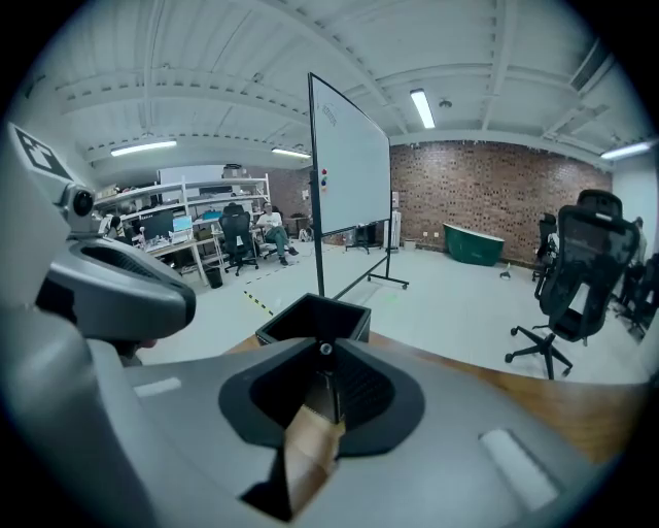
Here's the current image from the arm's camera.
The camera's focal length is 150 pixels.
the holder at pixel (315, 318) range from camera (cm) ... 20
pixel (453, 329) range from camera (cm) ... 109
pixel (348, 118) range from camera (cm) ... 79
